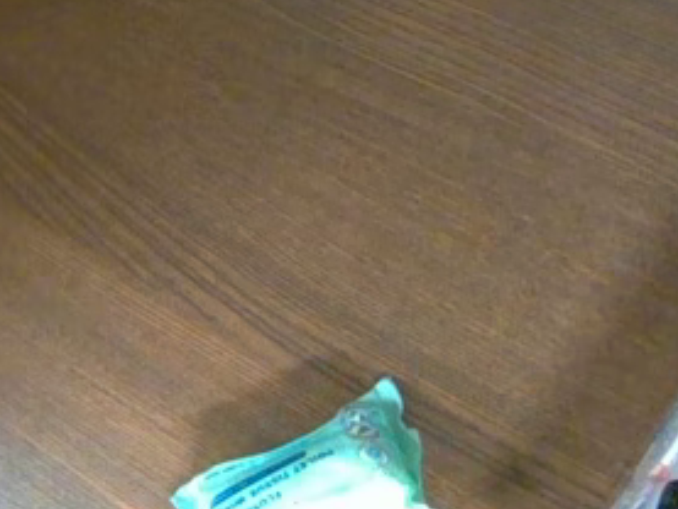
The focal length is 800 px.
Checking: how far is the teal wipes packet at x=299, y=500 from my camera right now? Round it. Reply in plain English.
About 34cm.
